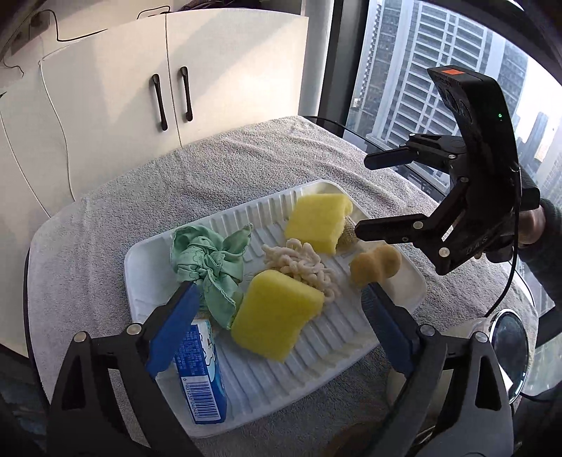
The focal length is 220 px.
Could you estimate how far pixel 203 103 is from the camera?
1.368 ft

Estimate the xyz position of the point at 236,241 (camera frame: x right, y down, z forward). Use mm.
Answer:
(-39, 16, 195)

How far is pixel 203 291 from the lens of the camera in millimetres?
159

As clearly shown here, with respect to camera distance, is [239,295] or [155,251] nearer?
[239,295]

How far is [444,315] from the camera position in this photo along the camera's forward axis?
19.2 centimetres

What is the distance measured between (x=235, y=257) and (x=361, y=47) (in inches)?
27.80

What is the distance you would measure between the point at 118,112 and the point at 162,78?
0.11m

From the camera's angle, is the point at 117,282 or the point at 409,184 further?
the point at 409,184

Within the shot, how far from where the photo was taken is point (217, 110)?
0.46 m

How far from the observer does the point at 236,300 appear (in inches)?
6.63

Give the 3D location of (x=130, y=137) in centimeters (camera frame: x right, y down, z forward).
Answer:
(-31.2, -18.3, 34.9)

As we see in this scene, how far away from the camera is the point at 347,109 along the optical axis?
2.120 ft

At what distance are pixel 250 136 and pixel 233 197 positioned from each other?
184mm

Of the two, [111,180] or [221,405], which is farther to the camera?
[111,180]

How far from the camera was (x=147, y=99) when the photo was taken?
0.32 metres

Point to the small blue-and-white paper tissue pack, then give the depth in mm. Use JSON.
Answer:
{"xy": [200, 369], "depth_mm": 104}

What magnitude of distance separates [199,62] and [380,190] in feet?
1.44

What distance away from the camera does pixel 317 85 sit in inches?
22.58
